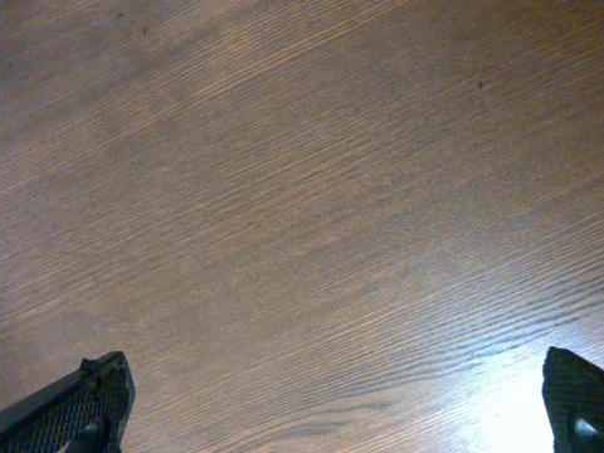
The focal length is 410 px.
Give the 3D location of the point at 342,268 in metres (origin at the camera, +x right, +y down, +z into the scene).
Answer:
(0.032, 0.032, 0.311)

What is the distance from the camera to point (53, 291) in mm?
333

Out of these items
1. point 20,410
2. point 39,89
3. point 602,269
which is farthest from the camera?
point 39,89

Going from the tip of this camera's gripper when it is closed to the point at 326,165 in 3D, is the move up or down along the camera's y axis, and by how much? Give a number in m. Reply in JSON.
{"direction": "up", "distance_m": 0.081}

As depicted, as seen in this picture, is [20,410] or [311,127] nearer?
[20,410]

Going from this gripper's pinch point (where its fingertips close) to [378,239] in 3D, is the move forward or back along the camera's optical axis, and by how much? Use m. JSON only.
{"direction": "forward", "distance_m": 0.214}

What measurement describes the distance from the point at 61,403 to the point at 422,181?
0.274 meters

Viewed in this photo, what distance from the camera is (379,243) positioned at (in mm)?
308

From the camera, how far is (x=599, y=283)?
0.293 meters

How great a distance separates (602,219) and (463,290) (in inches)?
4.62

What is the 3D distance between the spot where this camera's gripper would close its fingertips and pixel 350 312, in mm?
220

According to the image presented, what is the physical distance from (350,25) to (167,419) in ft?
1.104

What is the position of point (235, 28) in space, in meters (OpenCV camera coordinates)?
(-0.051, -0.154, 0.319)

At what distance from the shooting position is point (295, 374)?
0.315 metres

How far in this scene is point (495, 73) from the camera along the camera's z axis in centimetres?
30.0

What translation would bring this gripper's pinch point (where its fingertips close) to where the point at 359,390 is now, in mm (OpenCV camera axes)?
(38, 91, 215)

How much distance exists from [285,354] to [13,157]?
265mm

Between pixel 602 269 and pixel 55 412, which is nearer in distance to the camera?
pixel 55 412

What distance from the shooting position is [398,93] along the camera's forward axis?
12.07 inches

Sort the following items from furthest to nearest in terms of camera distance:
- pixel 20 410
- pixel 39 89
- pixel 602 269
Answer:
pixel 39 89
pixel 602 269
pixel 20 410

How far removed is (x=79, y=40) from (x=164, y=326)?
0.235 meters

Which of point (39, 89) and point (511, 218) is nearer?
point (511, 218)

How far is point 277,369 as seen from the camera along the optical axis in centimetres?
31.6

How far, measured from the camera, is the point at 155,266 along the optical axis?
32.5 centimetres

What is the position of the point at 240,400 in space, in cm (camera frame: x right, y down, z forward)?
(-4.7, 13.5, 31.9)

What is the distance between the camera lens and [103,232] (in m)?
0.329

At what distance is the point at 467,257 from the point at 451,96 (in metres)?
0.123
